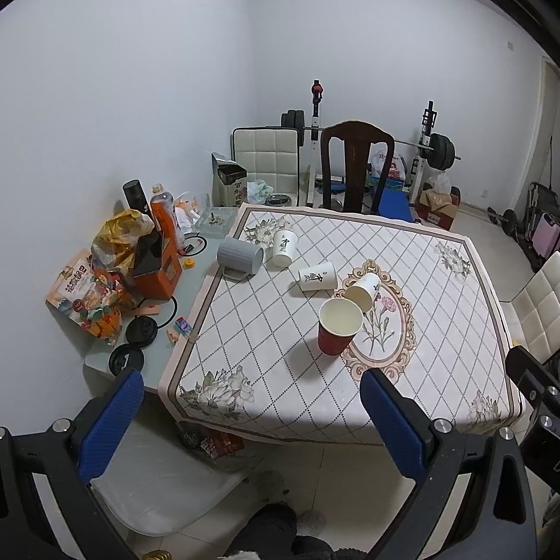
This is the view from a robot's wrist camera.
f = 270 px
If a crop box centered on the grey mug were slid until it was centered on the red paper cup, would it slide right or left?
Right
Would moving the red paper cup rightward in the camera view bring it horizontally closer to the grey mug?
No
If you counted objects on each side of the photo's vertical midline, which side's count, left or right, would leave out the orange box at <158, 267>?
Right
